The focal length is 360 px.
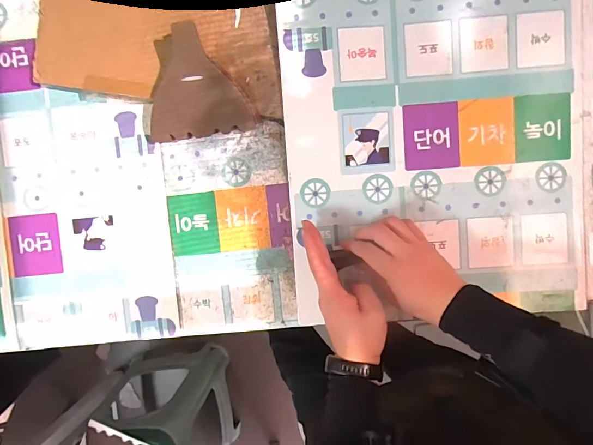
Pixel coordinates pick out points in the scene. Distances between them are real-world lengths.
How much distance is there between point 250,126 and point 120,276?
27.6 centimetres

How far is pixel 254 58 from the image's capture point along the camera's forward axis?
0.47m

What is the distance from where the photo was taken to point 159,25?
475mm

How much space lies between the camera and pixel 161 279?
1.654ft

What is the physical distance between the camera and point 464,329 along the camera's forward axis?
392 millimetres

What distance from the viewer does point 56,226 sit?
0.51 metres

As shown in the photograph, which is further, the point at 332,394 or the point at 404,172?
the point at 404,172

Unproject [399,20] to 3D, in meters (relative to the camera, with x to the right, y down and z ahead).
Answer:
(0.131, -0.258, 0.462)

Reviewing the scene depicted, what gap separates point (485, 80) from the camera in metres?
0.47

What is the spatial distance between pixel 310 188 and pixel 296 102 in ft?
0.37

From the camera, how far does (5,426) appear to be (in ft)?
4.99

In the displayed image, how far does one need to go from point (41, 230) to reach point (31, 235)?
1.9cm

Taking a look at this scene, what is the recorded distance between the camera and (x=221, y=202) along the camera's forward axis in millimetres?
495

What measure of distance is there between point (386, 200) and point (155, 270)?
0.33 metres

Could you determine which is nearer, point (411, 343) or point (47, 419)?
point (411, 343)

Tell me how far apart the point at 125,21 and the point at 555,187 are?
0.60 m

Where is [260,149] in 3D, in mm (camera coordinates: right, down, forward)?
(-49, -98, 486)

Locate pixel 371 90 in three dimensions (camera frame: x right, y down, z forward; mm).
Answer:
(98, -172, 471)

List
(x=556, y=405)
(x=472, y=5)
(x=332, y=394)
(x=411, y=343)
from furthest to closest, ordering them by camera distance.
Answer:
1. (x=411, y=343)
2. (x=472, y=5)
3. (x=332, y=394)
4. (x=556, y=405)

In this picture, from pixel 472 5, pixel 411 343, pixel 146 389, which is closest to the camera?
pixel 472 5

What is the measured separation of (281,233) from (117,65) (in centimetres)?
30.9

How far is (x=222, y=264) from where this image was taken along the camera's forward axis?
0.50 metres

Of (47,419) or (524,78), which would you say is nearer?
(524,78)
